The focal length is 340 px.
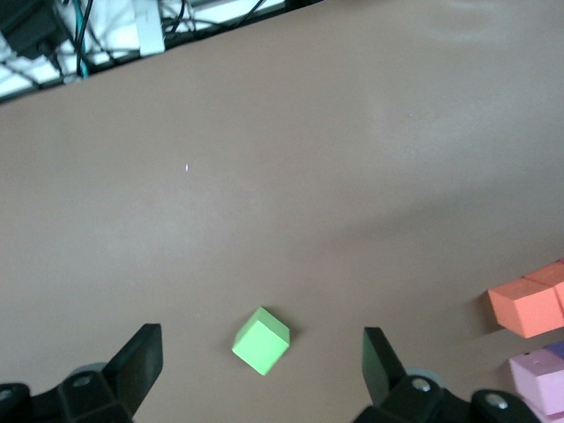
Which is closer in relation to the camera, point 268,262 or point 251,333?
point 251,333

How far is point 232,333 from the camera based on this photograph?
0.552 m

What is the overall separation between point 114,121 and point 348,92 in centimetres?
37.3

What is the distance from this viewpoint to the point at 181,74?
1.754 feet

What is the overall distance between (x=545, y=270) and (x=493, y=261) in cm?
7.7

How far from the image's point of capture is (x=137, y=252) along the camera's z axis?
1.797 ft

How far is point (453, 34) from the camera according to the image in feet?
1.729

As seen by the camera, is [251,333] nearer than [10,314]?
Yes

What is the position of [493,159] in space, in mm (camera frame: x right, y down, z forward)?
(329, -87, 534)

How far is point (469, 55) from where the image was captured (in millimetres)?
528

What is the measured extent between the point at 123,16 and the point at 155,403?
0.626m

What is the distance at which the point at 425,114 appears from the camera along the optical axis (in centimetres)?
53.3

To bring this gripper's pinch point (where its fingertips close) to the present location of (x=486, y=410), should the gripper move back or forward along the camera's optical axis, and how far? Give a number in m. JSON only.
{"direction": "back", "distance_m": 0.072}

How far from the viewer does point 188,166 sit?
0.541m

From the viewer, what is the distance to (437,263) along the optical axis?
1.781 feet

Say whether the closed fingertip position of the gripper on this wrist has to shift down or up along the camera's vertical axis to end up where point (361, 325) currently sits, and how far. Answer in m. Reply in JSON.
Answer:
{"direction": "down", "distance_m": 0.116}

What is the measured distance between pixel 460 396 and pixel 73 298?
25.62 inches

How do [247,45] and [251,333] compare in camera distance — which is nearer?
[251,333]

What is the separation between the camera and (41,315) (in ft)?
1.818

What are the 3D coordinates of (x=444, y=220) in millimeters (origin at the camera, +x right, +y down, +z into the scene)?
(254, 9, 540)

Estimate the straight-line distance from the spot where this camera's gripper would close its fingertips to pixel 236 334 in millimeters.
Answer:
414

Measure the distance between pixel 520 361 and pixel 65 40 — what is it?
0.873 meters

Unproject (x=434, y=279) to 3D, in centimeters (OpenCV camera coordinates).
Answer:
(24.0, 10.3, 54.4)

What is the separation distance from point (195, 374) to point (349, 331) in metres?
0.261

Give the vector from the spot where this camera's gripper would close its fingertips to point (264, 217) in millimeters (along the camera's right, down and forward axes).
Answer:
(-21, -59, 379)
